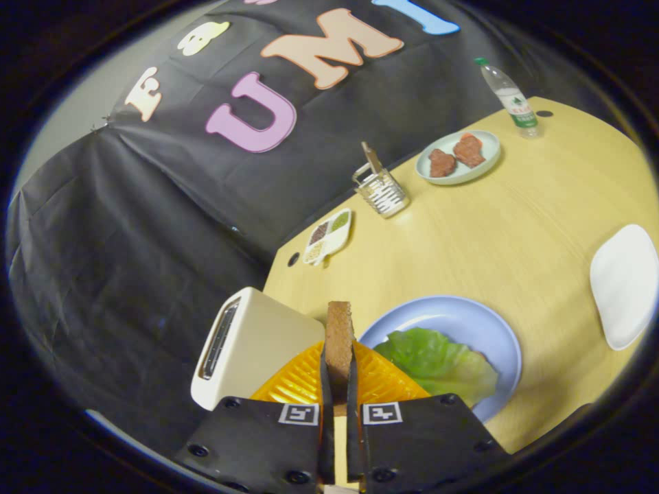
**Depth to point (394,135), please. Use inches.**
25.5 in

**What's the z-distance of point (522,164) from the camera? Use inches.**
10.6 in

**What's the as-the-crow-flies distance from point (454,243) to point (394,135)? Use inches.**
21.5 in

